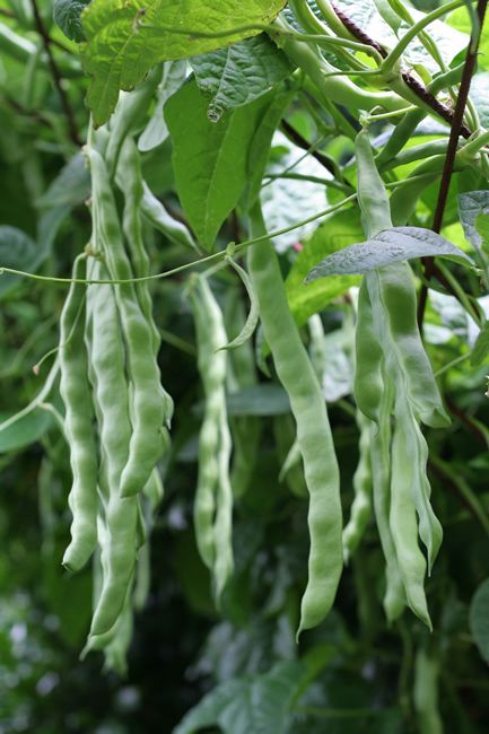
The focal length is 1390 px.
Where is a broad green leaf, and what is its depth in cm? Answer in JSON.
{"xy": [210, 157], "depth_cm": 67.8}
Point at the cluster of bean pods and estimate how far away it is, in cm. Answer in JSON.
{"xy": [114, 399], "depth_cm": 63.7}
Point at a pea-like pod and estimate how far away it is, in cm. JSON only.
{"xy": [308, 428], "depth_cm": 62.6}
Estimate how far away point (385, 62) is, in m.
0.590
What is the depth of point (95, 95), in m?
0.621
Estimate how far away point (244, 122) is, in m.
0.675
